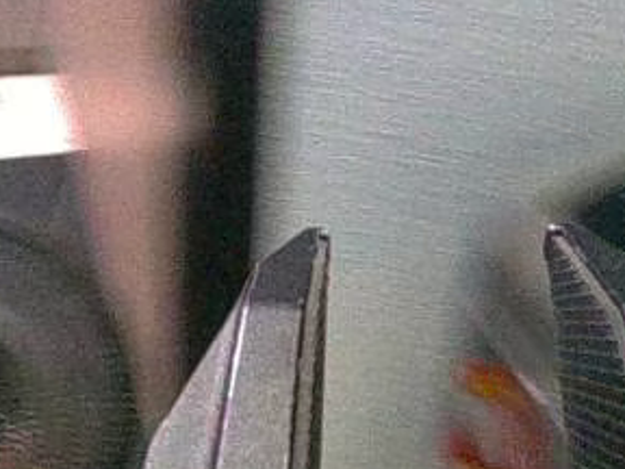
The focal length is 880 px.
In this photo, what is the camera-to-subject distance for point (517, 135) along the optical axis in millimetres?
481

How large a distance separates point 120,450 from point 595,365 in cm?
66.4

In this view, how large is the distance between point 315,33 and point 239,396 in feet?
1.190

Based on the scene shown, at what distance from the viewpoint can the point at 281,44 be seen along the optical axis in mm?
430

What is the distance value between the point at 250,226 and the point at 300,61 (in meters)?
0.098

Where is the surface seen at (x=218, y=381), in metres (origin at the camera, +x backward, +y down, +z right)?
(-0.082, 0.013, -0.008)

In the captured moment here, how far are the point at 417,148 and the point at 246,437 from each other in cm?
40.2

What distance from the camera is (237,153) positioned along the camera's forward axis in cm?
46.4

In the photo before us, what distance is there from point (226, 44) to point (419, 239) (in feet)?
0.508

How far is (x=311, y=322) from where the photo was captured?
3.49 inches

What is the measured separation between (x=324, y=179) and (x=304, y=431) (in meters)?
0.386

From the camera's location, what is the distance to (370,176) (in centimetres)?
46.8

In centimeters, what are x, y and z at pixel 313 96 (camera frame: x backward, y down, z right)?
(-44.1, -7.0, 0.1)

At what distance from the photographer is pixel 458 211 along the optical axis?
19.54 inches

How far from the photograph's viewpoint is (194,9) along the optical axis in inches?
17.26

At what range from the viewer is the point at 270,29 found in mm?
428

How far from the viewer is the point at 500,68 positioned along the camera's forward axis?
45.6 centimetres

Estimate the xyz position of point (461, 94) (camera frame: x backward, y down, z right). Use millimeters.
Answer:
(-458, -74, 80)
